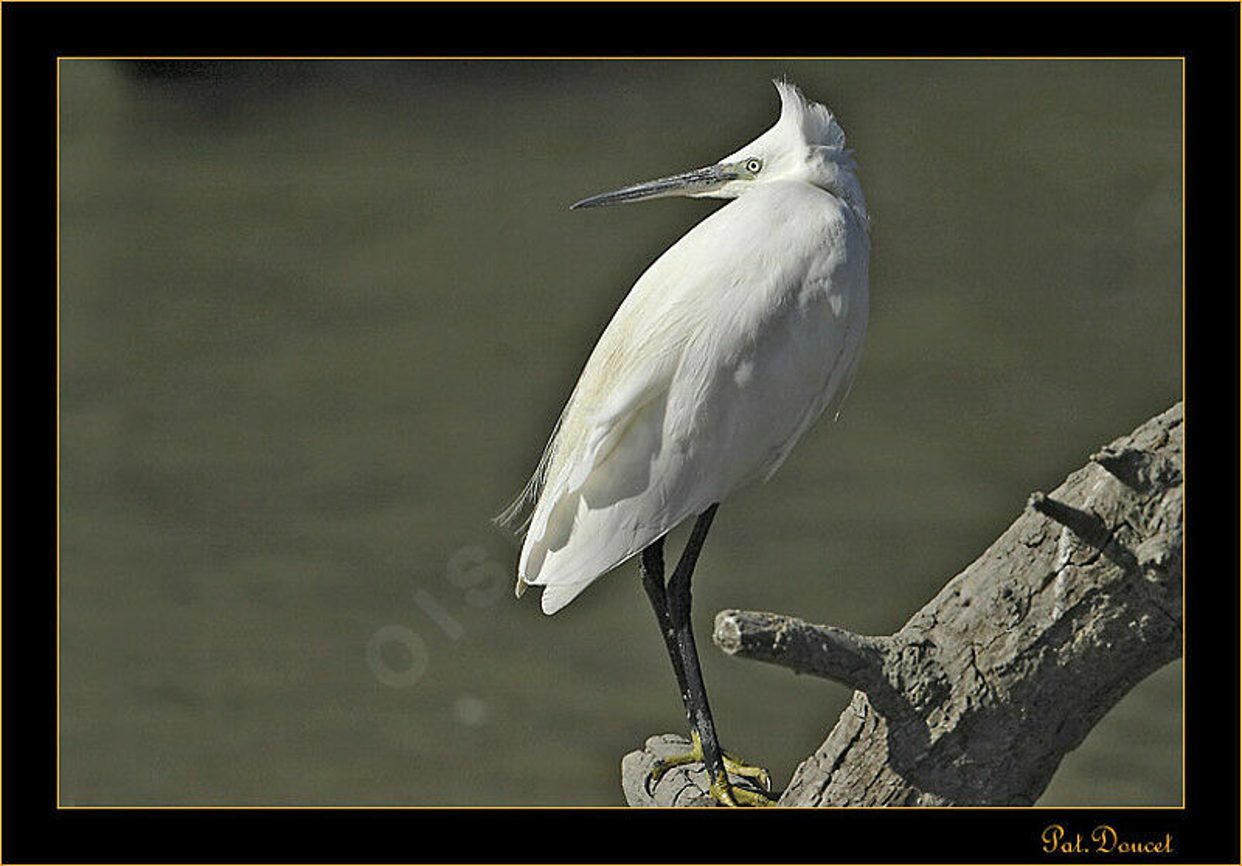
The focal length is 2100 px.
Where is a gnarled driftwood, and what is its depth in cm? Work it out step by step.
Position in the image: (986, 649)
Edge pixels: (632, 803), (1182, 519)
Span in pixels = sqrt((1182 - 632)^2 + (803 - 519)^2) = 619 px
Physical span: about 32.2 cm
Distance = focal length * physical span / span in pixels = 2100 * 32.2 / 619 = 109.2 cm
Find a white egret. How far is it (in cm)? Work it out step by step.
Position in the image: (704, 379)
Edge pixels: (654, 776), (822, 106)
Span in pixels = sqrt((822 - 654)^2 + (776 - 106)^2) = 691 px
Physical span: about 40.7 cm
Distance = focal length * physical span / span in pixels = 2100 * 40.7 / 691 = 123.7 cm
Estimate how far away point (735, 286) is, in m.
1.234
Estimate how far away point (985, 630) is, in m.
1.099
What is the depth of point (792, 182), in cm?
128.0
